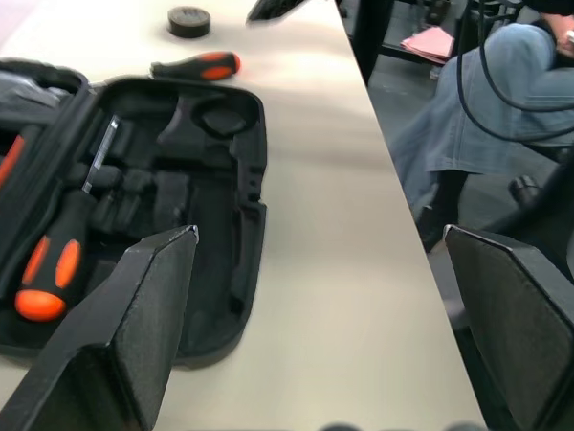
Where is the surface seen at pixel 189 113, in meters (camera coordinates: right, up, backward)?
(-0.079, 0.083, -0.311)

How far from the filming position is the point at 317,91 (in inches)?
16.01

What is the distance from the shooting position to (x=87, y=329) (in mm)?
60

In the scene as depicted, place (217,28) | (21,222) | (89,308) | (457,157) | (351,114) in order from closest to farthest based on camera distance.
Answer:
1. (89,308)
2. (21,222)
3. (351,114)
4. (217,28)
5. (457,157)

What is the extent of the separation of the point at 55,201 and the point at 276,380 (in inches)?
6.83

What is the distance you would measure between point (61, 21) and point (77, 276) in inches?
13.46

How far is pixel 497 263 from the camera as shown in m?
0.080

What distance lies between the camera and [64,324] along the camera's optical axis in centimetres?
6.2

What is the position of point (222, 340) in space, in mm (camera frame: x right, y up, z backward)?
(-33, -65, -195)

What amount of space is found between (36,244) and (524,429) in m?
0.239

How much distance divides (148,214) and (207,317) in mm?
82

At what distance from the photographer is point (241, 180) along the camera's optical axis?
0.265 meters

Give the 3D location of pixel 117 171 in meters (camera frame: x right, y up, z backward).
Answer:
(-0.115, 0.030, -0.258)

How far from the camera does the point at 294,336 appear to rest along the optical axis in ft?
0.723

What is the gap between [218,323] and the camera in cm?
20.3

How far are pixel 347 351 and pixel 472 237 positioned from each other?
0.488 ft

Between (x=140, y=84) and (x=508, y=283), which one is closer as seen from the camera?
(x=508, y=283)

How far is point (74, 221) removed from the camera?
0.228 metres

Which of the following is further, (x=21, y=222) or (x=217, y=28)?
(x=217, y=28)

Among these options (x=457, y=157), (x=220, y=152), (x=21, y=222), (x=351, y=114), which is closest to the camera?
(x=21, y=222)

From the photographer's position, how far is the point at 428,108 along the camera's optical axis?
102.9cm

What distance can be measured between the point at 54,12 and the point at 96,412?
0.497 metres

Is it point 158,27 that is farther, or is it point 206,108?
point 158,27
